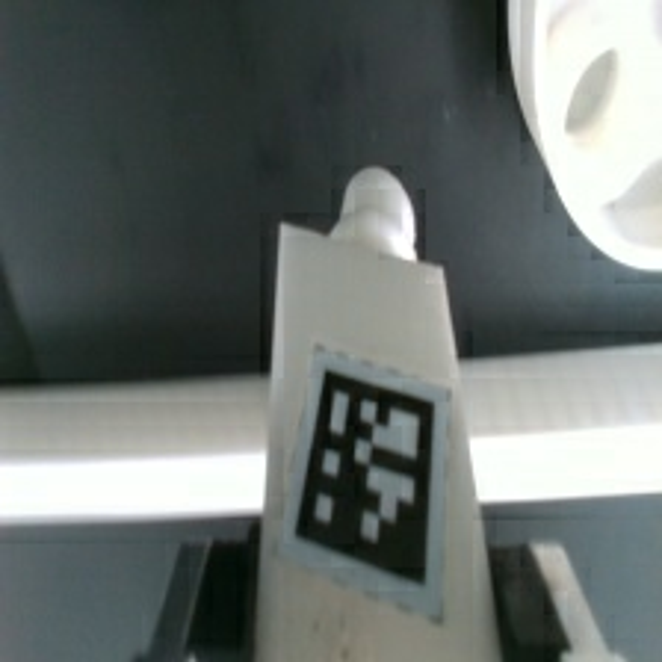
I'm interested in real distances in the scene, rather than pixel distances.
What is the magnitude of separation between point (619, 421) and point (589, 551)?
0.079 meters

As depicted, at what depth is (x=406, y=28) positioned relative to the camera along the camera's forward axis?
168 mm

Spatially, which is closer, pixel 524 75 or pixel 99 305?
pixel 524 75

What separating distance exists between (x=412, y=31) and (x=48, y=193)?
152mm

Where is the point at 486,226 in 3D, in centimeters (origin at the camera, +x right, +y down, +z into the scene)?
(6.2, -2.3, 19.1)

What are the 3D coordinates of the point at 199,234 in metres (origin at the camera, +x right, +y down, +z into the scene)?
(-0.058, -0.022, 0.198)

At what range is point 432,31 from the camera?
0.551 feet

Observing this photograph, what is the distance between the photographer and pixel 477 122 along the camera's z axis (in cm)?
17.8

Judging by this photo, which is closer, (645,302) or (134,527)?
(645,302)

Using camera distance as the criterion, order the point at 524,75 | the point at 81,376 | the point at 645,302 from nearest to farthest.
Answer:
the point at 524,75, the point at 645,302, the point at 81,376

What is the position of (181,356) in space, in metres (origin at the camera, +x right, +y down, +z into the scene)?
(-0.072, 0.008, 0.219)

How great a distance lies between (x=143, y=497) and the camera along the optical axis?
0.207 meters

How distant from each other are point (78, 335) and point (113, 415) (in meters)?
0.028

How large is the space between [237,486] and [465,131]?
4.87 inches

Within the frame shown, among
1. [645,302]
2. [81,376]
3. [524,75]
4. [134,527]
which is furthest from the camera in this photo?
[134,527]

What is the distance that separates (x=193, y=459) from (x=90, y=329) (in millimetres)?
62

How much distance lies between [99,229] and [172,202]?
1.34 inches

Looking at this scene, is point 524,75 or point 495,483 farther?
point 495,483

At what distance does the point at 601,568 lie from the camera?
9.91 inches

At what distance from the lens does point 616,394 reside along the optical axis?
19.4 centimetres

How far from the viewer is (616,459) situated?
0.187 m

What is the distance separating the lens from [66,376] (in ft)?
0.741

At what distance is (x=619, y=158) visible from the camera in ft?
0.496
